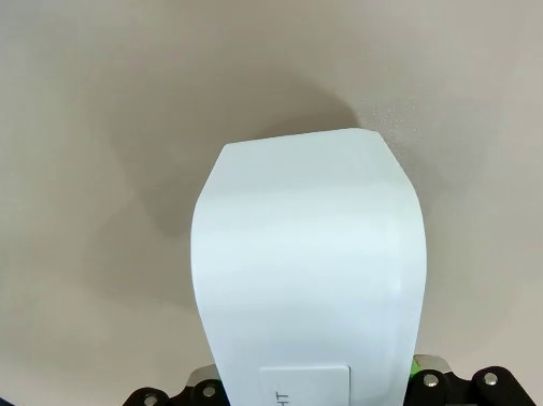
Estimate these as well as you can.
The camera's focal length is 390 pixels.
Need the farther of the point at (134, 279) and the block seen at (310, 270) from the camera. The point at (134, 279), it's more distant.
For this image, determine the depth of the point at (413, 199). Give it in cm. 7.4 cm from the camera.
Along the viewing direction, how far away is the point at (541, 127)? Give it in cm. 12.9 cm, roughly.
Quick one: depth of the point at (533, 174)? Give it in cm. Close to 13.8 cm.
The point at (473, 158) — depth? Give it in cm. Somewhere near 13.6 cm.
Depth of the point at (58, 41) from the viewer? Give it in cm. 11.6 cm, roughly.
